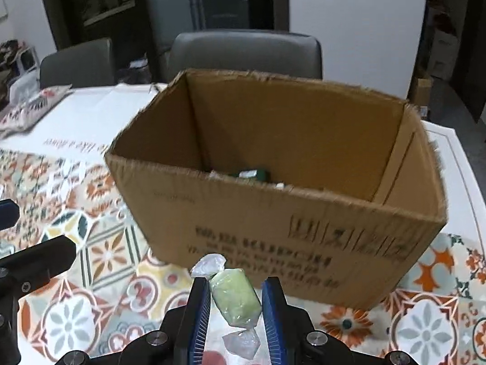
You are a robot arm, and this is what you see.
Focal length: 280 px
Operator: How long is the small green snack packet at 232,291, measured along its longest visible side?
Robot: 2.8 centimetres.
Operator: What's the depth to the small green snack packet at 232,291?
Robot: 11.2 centimetres.
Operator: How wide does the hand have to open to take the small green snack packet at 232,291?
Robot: 1.7 centimetres.
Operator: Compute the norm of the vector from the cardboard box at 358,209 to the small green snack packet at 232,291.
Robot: 7.9 centimetres.
